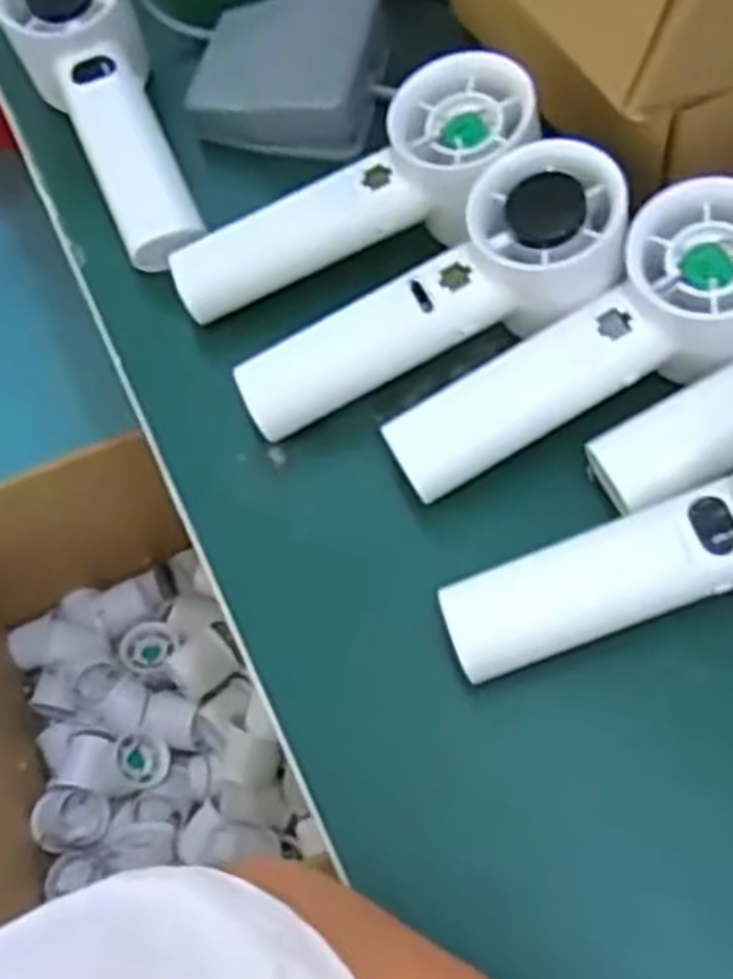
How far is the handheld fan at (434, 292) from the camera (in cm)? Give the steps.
Endpoints: (244, 402), (627, 182)
Physical span ~ 16.6 cm
Span in pixels = sqrt((627 - 244)**2 + (402 - 182)**2) = 442 px
Focal length ~ 970 px
Distance = focal length * physical span / span in pixels = 970 * 16.6 / 442 = 36.4 cm
